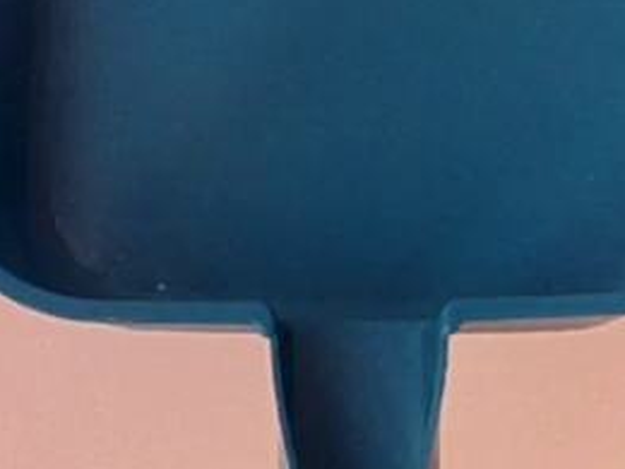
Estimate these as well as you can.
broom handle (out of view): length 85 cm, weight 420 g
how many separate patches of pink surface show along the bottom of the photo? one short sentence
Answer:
There are two pink patches.
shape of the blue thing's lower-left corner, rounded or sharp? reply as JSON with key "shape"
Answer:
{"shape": "rounded"}
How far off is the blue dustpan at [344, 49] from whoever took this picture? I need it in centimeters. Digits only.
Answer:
13.3
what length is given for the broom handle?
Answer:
85 cm
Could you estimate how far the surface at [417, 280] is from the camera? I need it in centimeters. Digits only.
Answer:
12.3
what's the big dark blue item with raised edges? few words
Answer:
looks like a dustpan
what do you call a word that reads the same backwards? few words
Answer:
a palindrome
